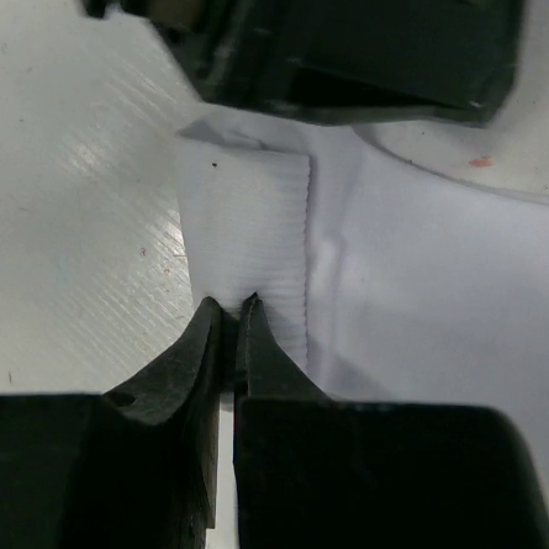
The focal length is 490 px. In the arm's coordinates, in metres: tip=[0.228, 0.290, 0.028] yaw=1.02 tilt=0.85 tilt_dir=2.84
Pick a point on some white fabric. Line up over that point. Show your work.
White fabric: at (454, 293)
Going straight down, the gripper lands at: (253, 299)
Offset right in the picture ≈ 0.065 m
Offset up in the picture ≈ 0.005 m
Picture right, in the arm's axes = (cos(yaw), sin(yaw)) = (cos(1.02), sin(1.02)) = (0.523, 0.852)
Picture up, in the arm's axes = (-sin(yaw), cos(yaw)) = (-0.852, 0.523)
Move = offset right × picture right + offset up × picture up = 0.065 × (0.523, 0.852) + 0.005 × (-0.852, 0.523) = (0.030, 0.058) m
Target = tip + move = (0.228, 0.290) + (0.030, 0.058) = (0.258, 0.348) m
Length of the move = √(0.030² + 0.058²) = 0.065 m
Lined up before moving (within 0.02 m)? 0.065 ≥ 0.02, so no
